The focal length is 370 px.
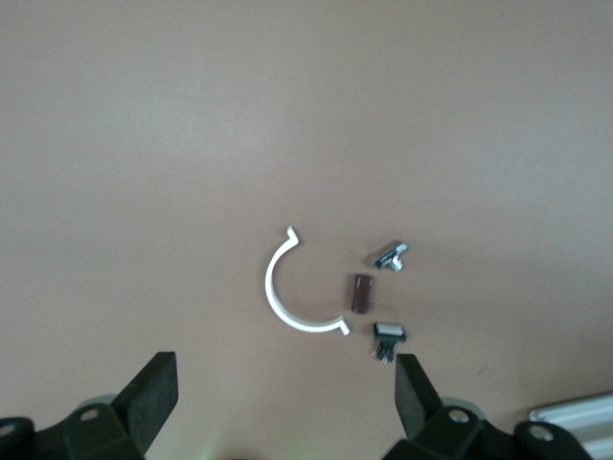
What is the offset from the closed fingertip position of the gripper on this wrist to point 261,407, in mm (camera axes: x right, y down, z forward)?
(-75, 248, 496)

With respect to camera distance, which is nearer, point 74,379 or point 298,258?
point 298,258

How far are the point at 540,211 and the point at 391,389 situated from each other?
1.276 feet

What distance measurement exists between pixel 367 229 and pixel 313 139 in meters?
0.169

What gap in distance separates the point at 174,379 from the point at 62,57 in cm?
64.3

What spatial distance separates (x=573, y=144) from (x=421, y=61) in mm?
272

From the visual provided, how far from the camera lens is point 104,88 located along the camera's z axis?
0.590 metres

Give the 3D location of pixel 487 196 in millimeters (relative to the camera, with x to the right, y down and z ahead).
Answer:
(286, -60, 595)

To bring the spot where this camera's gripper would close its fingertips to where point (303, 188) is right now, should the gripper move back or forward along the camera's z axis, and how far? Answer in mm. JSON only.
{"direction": "forward", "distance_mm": 438}

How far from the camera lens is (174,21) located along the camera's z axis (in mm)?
573

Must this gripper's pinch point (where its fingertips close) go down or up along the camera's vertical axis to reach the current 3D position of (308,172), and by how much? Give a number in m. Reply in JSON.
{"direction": "up", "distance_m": 0.161}

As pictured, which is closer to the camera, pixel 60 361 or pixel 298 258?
pixel 298 258

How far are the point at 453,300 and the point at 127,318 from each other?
1.839ft

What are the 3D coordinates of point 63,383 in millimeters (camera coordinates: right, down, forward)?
(-446, 271, 667)

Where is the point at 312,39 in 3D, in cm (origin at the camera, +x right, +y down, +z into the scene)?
(0.5, -30.0, 57.0)

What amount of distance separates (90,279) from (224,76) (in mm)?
412

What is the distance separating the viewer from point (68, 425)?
0.109 metres

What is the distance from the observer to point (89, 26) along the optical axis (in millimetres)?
578

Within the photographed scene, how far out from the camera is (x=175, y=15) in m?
0.571

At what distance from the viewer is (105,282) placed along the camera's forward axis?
637 mm

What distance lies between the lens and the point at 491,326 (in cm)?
62.5

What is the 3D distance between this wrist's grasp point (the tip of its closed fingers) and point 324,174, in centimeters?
46.3

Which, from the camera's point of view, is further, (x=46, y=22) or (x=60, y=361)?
(x=60, y=361)

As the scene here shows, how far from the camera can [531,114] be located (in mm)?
575

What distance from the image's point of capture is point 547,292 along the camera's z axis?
614 mm
